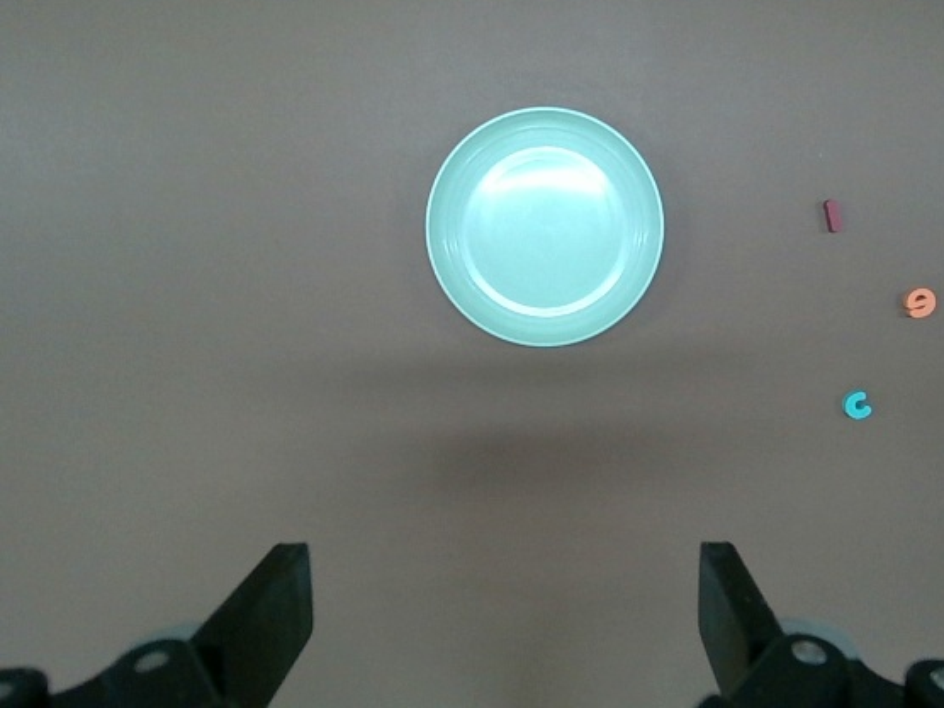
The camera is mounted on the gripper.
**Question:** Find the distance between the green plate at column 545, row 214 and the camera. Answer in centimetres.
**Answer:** 56.4

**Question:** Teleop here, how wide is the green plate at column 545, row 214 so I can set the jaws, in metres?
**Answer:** 0.196

